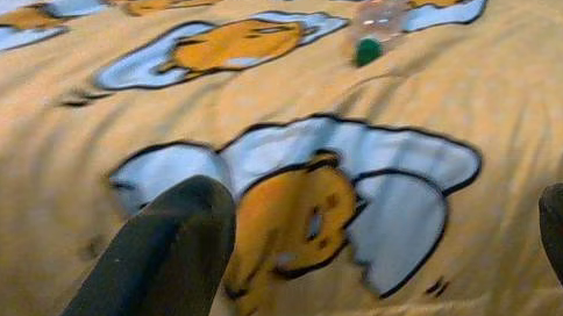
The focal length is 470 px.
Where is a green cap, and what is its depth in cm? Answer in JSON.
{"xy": [368, 48], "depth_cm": 47.5}
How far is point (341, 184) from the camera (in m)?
0.38
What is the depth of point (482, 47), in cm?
49.0
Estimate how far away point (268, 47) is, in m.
0.50
